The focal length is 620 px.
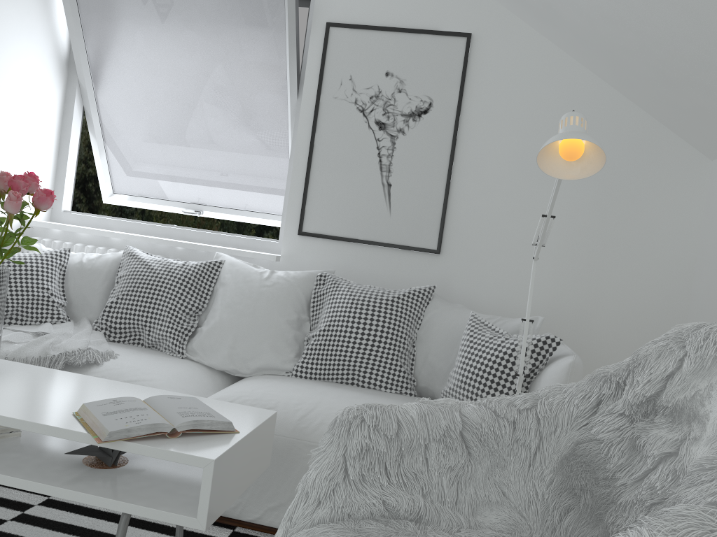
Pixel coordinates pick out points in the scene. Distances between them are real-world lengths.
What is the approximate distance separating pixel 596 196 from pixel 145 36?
2465 mm

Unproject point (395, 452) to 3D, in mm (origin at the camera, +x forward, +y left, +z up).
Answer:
(1296, -77, -384)

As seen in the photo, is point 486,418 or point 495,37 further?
point 495,37

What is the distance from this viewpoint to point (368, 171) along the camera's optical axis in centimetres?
307

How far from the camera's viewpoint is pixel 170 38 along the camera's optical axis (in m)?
3.30

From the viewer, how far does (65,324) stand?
2701 millimetres

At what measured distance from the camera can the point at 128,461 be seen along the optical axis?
64.1 inches

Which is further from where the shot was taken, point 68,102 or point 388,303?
point 68,102

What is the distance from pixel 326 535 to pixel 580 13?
222cm

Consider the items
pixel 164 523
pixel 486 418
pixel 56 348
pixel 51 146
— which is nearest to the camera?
pixel 486 418

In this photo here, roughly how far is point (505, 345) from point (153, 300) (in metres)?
1.51

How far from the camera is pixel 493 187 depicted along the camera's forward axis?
9.76 feet

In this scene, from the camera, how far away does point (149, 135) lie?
3.63 m

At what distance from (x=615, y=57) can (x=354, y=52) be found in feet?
3.97

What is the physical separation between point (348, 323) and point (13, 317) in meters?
1.42

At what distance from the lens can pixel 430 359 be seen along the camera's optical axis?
2.52m

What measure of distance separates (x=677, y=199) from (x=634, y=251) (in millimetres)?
298

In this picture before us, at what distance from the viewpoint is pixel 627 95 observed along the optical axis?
2.84 metres

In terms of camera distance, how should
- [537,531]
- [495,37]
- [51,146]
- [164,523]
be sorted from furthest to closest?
1. [51,146]
2. [495,37]
3. [164,523]
4. [537,531]

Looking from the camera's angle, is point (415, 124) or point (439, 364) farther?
point (415, 124)

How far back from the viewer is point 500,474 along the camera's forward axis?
1.33m

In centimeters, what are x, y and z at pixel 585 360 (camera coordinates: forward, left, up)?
(291, -106, -43)

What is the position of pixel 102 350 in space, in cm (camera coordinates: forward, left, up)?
(244, 100, -32)
